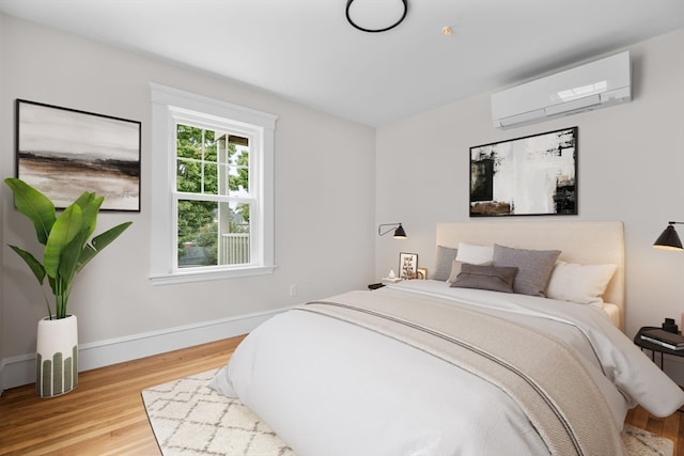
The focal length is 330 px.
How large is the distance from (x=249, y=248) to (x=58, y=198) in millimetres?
1634

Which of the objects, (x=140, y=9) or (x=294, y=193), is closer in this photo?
(x=140, y=9)

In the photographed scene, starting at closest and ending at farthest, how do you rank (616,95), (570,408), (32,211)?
(570,408) → (32,211) → (616,95)

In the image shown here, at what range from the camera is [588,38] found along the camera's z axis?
246cm

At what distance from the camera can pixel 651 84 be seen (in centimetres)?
250

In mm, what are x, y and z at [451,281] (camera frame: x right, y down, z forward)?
(987, 482, 2949)

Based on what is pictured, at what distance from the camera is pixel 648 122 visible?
2.51 meters

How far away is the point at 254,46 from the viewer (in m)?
2.58

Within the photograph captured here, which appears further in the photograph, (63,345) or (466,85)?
(466,85)

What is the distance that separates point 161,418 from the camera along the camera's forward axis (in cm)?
190

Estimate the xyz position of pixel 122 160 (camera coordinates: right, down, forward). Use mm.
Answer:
(-1785, -547, 2660)

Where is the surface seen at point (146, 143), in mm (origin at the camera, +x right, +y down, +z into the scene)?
(-1665, -721, 2793)

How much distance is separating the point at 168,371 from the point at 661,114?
4.22m

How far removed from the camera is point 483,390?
3.75 ft

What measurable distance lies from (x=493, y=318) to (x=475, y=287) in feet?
2.78

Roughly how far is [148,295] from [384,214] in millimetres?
2901

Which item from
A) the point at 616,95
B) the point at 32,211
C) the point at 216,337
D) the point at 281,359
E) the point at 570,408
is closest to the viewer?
the point at 570,408

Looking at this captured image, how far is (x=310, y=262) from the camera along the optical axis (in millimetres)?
3932

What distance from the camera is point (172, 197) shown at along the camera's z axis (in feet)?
9.76

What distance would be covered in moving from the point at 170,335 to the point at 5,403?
106 cm

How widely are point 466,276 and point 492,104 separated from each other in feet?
5.68

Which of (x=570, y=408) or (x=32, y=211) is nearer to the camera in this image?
(x=570, y=408)

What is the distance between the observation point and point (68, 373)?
2.19 meters
